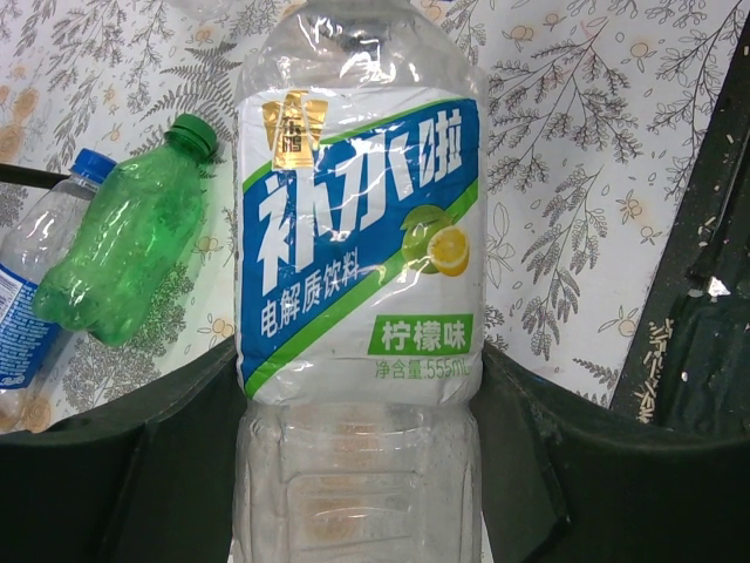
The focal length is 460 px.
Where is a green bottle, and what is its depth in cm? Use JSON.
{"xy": [142, 219], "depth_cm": 28.2}
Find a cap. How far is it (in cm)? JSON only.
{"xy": [189, 126], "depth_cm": 31.1}
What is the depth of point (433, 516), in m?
0.102
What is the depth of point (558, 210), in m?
0.254
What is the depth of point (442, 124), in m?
0.101
